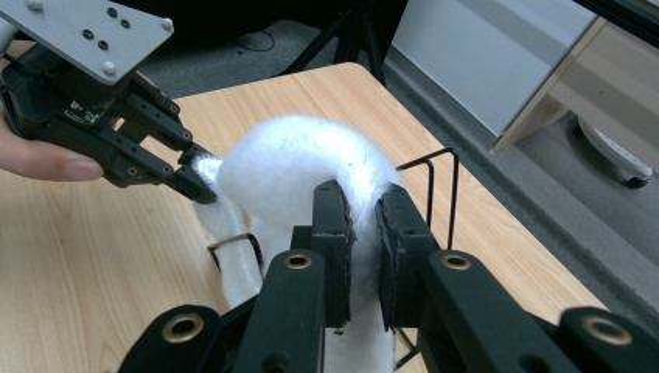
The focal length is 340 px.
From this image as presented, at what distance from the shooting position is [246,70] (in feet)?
5.012

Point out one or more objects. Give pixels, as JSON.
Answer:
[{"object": "rack wire", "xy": [431, 185]}, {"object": "fleece", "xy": [296, 167]}]

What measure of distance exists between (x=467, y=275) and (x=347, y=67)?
0.570 metres

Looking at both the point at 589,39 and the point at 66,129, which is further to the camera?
the point at 589,39

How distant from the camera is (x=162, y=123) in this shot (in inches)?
9.50

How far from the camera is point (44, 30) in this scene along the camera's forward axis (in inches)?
5.92

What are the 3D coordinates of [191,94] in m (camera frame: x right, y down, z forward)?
(-0.555, -0.381, 1.370)

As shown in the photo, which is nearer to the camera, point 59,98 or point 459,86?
point 59,98

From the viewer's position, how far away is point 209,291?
31.8cm

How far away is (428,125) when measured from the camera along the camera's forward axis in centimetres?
149.8

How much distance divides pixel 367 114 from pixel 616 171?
158.8 cm

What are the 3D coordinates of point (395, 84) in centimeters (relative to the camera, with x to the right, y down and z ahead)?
(33.4, -50.8, 166.7)

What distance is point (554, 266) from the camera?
0.410 metres

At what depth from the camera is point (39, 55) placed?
0.166m

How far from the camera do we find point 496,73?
1.315m

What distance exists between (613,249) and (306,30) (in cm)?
170.0

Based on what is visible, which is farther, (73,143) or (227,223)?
(227,223)

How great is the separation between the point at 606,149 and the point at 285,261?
1833mm
